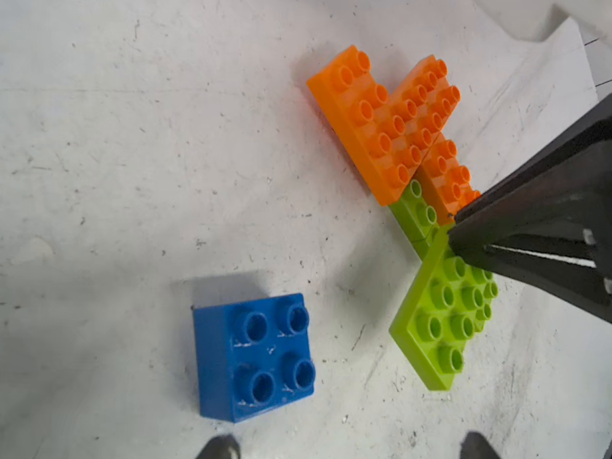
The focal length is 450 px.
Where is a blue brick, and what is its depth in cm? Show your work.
Position in the image: (254, 357)
Edge pixels: (197, 366), (310, 352)
Size in pixels = sqrt((310 - 197)**2 + (366 - 352)**2) = 114 px
Real size ~ 3.6 cm
Depth = focal length * real size / size in pixels = 450 * 3.6 / 114 = 14.2 cm
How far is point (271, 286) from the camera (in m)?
0.167
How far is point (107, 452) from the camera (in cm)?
11.9
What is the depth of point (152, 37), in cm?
15.3
